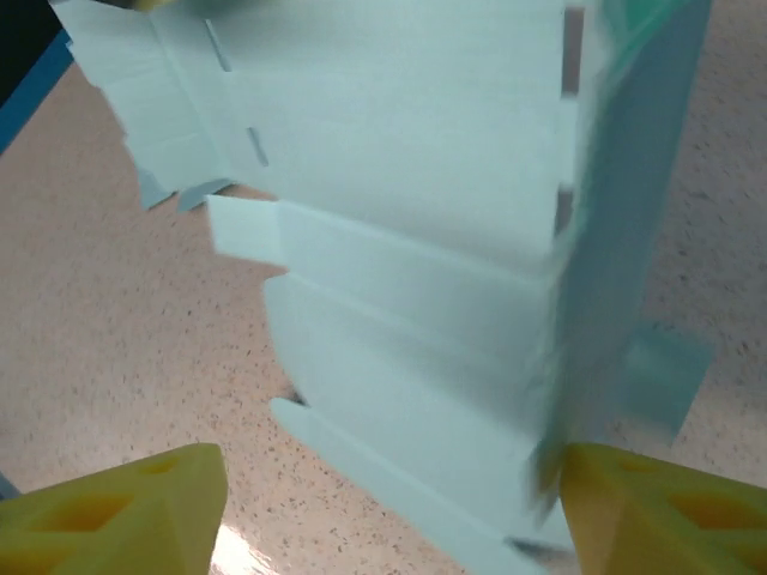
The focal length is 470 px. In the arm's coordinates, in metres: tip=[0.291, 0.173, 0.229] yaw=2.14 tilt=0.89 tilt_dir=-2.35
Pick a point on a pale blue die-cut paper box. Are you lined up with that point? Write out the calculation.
Pale blue die-cut paper box: at (363, 113)
Spot straight below the gripper: (487, 482)
Gap right in the image ≈ -0.019 m
Gap up in the image ≈ 0.128 m
Image right, in the arm's axes = (cos(yaw), sin(yaw)) = (cos(2.14), sin(2.14)) = (-0.539, 0.842)
Image up, in the arm's axes = (-sin(yaw), cos(yaw)) = (-0.842, -0.539)
Move = gap right × image right + gap up × image up = -0.019 × (-0.539, 0.842) + 0.128 × (-0.842, -0.539) = (-0.098, -0.085) m
Goal = tip + move = (0.291, 0.173) + (-0.098, -0.085) = (0.193, 0.088) m
Distance to move = √((-0.098)² + (-0.085)²) = 0.130 m
Lined up (within 0.02 m)? 0.130 ≥ 0.02, so no
